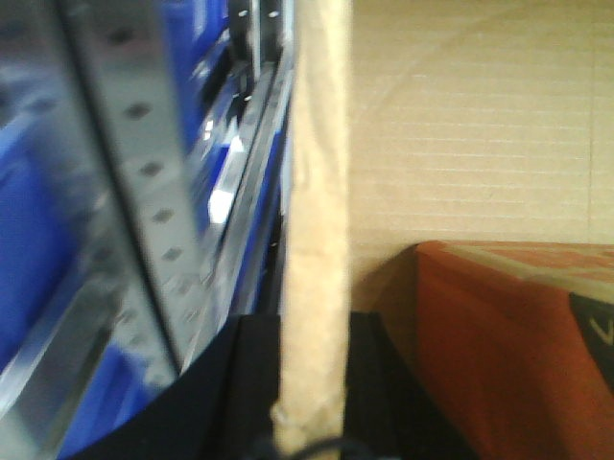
A string stretched from point (x=132, y=327) to point (x=587, y=338) would measure 442 millimetres.
The straight-line distance between point (x=330, y=67) and point (x=399, y=125) is 182 millimetres.
The estimated depth of point (x=372, y=26) from the camera is 250 millimetres.
